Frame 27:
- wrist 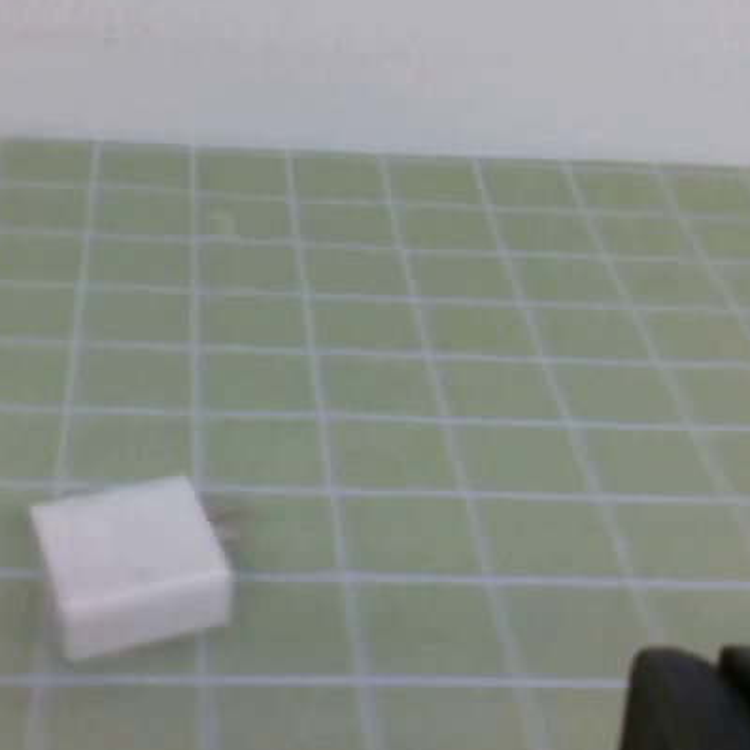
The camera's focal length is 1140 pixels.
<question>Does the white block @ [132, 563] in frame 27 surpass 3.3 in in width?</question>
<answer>no</answer>
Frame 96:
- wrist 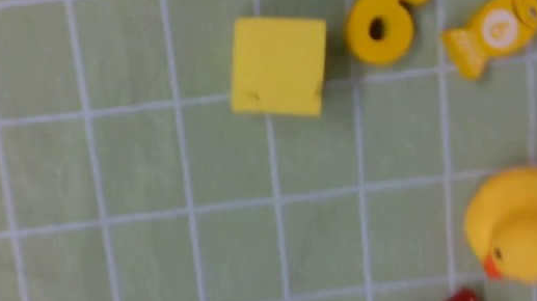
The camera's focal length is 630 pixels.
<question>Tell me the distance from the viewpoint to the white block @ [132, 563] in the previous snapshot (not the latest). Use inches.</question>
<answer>11.5</answer>
